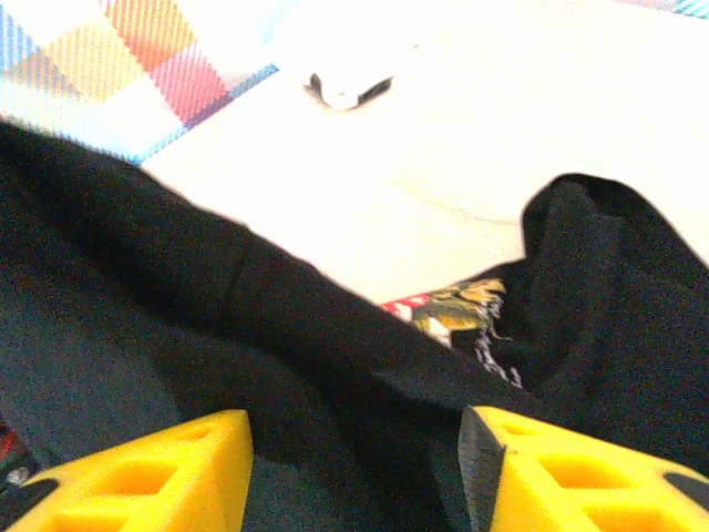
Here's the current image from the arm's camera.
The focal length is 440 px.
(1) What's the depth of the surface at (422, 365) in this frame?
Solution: 4.3 in.
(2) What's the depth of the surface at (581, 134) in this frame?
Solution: 16.0 in.
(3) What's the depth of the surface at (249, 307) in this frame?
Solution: 4.0 in.
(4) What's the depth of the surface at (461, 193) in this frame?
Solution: 16.1 in.
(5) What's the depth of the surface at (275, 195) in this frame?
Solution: 19.2 in.
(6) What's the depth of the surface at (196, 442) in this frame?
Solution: 3.0 in.
